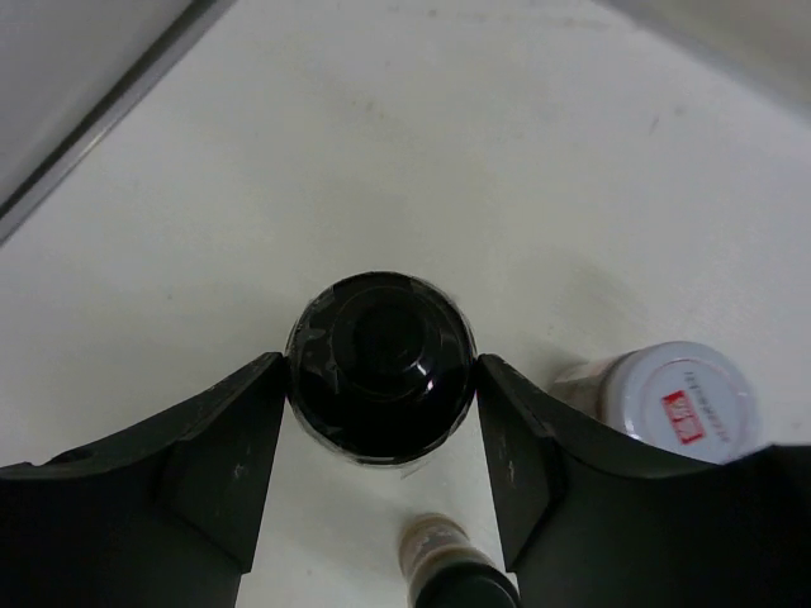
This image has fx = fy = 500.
Operator: Planning a pinch grasp: is the black-capped bottle at <380, 384> narrower than the 20 millimeters finger gap? Yes or no?
Robot: no
Operator: Guess how far the small dark bottle at <446, 573> is from the lens. In mm, please. Roughly is fine.
Robot: Somewhere near 177 millimeters.
Operator: If I drew a straight line from the white-lidded brown jar at <672, 403> to the small dark bottle at <446, 573>, how long would it be (mm)? Roughly is fine.
Robot: Just about 115 millimeters.
Operator: Identify whichever of the white-lidded brown jar and the black-capped bottle at <380, 384> lies farther from the camera.
Robot: The white-lidded brown jar is the farther one.
